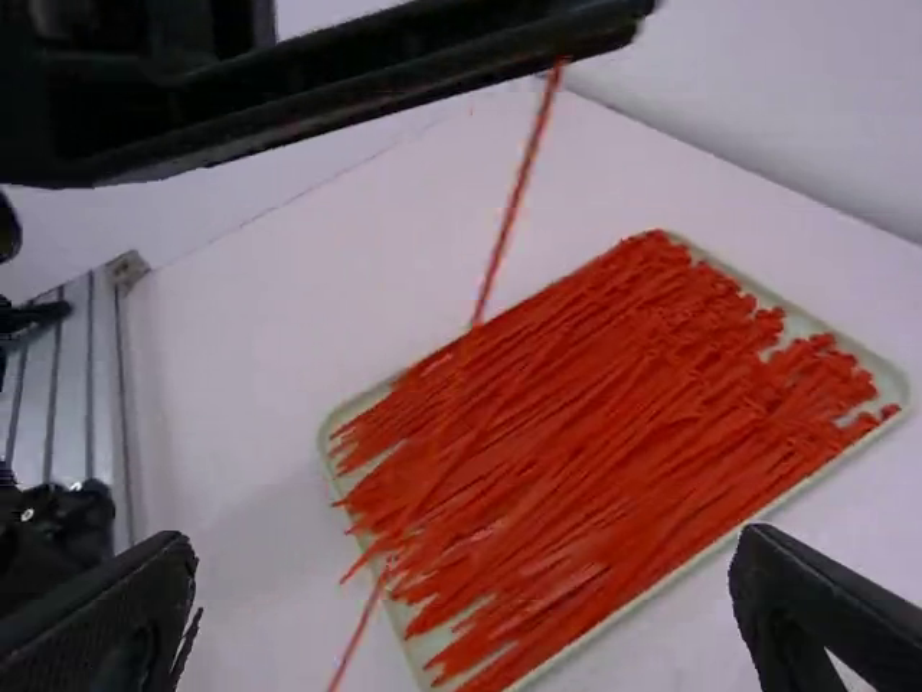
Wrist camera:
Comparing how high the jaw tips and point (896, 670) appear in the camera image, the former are higher.
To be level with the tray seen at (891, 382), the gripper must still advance 0.263 metres.
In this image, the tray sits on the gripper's right.
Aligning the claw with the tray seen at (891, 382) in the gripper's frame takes 0.288 metres to the right and 0.111 metres down.
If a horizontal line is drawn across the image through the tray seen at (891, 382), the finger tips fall below it.
